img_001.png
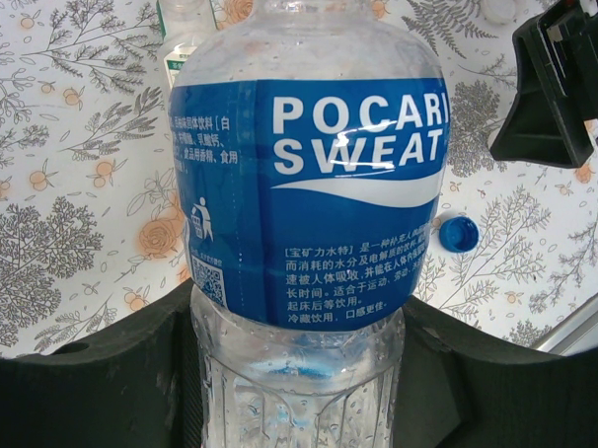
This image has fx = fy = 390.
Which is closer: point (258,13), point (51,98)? point (258,13)
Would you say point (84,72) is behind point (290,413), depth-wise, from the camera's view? yes
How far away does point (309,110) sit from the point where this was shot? around 64 millimeters
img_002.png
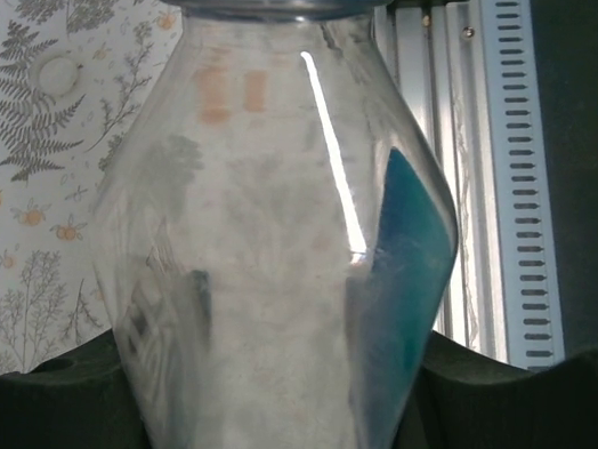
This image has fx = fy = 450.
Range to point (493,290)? around 349 millimeters
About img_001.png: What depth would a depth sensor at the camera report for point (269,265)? around 72 millimeters
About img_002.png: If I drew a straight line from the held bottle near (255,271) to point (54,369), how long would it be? around 41 millimeters
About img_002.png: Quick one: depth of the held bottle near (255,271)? around 55 millimeters
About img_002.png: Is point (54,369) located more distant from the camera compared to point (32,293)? no
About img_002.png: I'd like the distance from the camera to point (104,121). around 381 millimeters
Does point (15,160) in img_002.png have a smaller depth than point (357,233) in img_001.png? no
